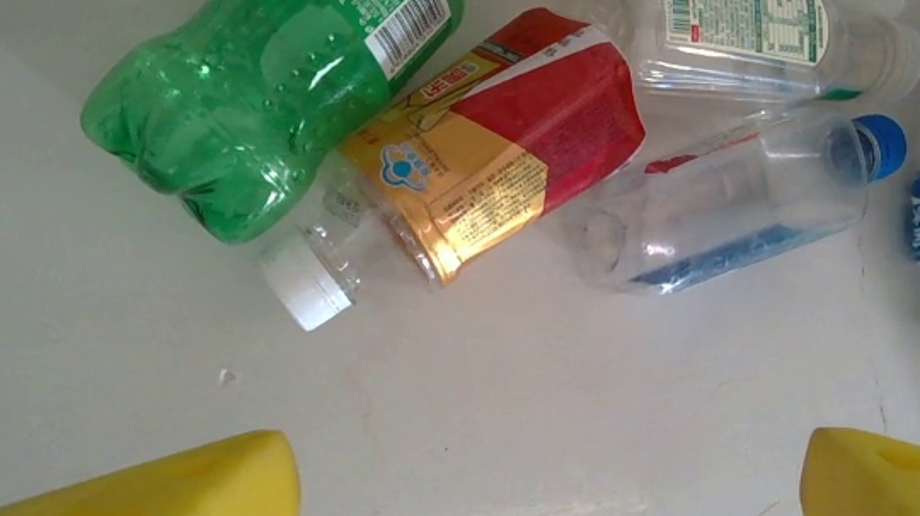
1. Should a rope on the blue cap located at 883,140 be pulled leftwards to centre it in the frame?
yes
2. Which side of the blue cap located at 883,140, left or right in the camera view, faces away from the green bottle located at 227,109?
right
3. If the two were slid sideways, each keeping its distance from the camera, until they overlapped in the picture, which of the green bottle located at 227,109 or the blue cap located at 883,140 would be partly hidden?
the blue cap
